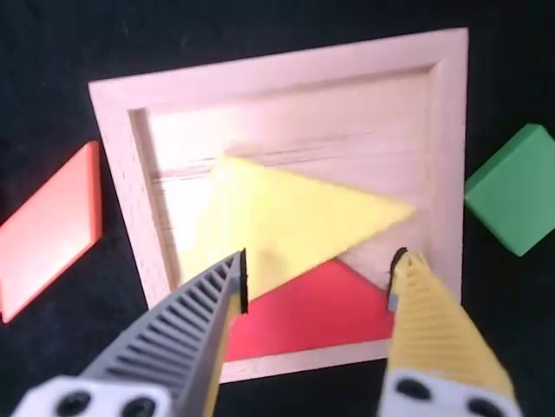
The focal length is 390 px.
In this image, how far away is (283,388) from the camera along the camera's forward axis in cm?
18.0

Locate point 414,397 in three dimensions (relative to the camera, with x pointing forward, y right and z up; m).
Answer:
(0.075, 0.026, -0.036)

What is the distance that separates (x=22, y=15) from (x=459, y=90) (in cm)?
15.3

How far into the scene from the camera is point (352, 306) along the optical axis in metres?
0.166

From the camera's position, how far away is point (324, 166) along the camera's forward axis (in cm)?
15.1

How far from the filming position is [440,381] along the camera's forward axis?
0.248 ft

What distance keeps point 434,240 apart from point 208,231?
0.300 ft

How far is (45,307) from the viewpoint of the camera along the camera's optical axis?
0.531 feet

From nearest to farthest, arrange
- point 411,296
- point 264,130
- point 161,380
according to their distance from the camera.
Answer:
point 161,380 < point 411,296 < point 264,130

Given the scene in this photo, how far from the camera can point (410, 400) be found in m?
0.073

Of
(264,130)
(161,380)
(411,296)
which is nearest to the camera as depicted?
(161,380)

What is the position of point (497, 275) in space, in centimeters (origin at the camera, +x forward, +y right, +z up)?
(16.6, 9.3, -2.8)

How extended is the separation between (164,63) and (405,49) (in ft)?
0.277

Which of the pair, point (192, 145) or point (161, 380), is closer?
point (161, 380)

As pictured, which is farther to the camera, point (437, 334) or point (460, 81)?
point (460, 81)

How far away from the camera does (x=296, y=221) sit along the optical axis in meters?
0.156

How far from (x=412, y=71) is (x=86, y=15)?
0.375ft

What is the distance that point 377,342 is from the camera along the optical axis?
0.172 m

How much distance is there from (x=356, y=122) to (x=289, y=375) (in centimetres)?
11.5

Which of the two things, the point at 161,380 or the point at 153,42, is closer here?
the point at 161,380

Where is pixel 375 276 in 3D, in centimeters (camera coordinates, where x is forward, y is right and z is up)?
(16.4, 4.1, -2.8)

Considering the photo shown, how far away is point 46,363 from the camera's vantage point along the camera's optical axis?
17.0 cm

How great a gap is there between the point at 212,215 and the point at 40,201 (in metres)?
0.063
